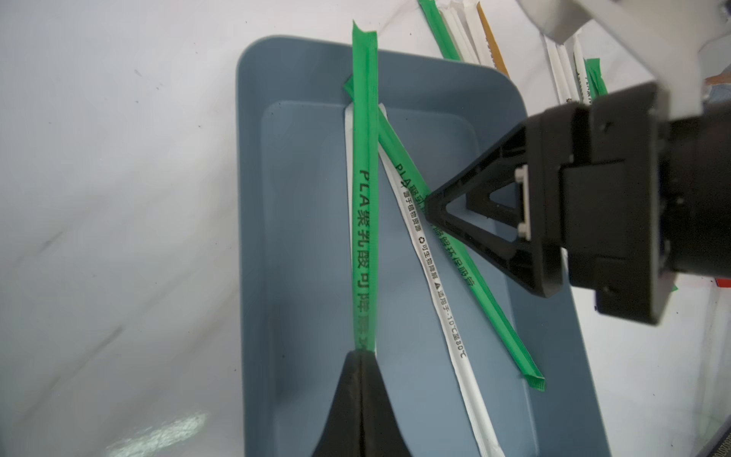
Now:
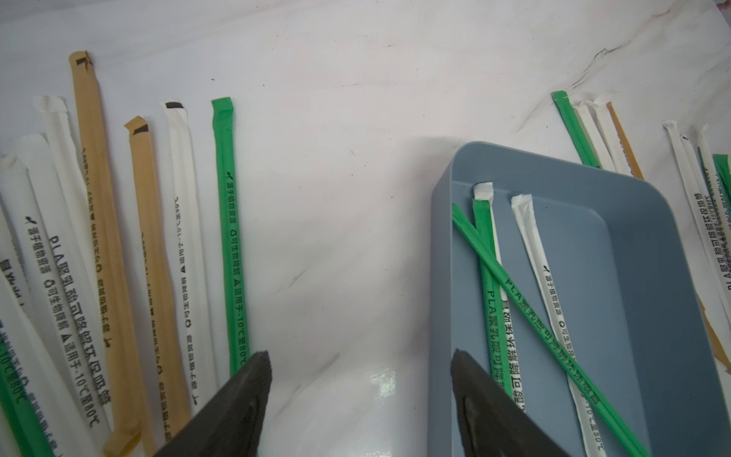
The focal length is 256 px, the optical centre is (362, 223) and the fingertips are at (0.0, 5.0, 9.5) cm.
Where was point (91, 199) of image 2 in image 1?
out of view
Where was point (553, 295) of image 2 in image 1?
[412, 211]
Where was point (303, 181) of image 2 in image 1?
[57, 112]
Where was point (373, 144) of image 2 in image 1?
[172, 59]
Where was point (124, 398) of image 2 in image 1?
out of view
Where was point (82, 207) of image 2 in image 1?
out of view
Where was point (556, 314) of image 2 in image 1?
[416, 230]
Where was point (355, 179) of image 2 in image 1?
[143, 107]
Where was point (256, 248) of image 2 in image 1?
out of view
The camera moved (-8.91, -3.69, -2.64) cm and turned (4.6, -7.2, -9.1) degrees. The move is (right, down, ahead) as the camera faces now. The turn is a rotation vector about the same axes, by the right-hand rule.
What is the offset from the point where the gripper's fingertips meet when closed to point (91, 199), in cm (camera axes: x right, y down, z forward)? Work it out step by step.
Same point in image 1: out of view, so can't triangulate
Depth: about 14.6 cm
Right of the camera = (x - centre x) * depth / focal length = (91 - 362) * 14.6 / 256 = -15.5 cm
Down from the camera = (y - centre y) * depth / focal length = (199 - 223) * 14.6 / 256 = -1.4 cm
From the fingertips = (right, down, depth) - fingertips = (-15.5, -1.4, 14.6) - (0.0, 5.0, 9.5) = (-15.5, -6.4, 5.1) cm
Between the fingers? no
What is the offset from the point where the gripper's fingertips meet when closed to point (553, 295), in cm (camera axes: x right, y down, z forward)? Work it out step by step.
Same point in image 1: (412, 211)
Lens distortion: small
With the camera's turn undone = (412, 211) rotated by (-4.6, 7.2, 9.1) degrees = (446, 242)
Parallax in x = 446 - 553 = -107 px
Pixels from centre = 446 - 362 = 84 px
Depth = (focal length * move right - pixels from centre * move ahead) / parallax = (256 * (-8.91) - 84 * (-2.64)) / (-107) = (-2280.96 - (-221.76)) / (-107) = -2059.2 / (-107) = 19.2 cm
Right of the camera: about 14.3 cm
Down from the camera: about 5.1 cm
From the fingertips = (right, down, depth) - fingertips = (14.3, 5.1, 19.2) - (0.0, 5.0, 9.5) = (14.3, 0.1, 9.7) cm
Between the fingers? no
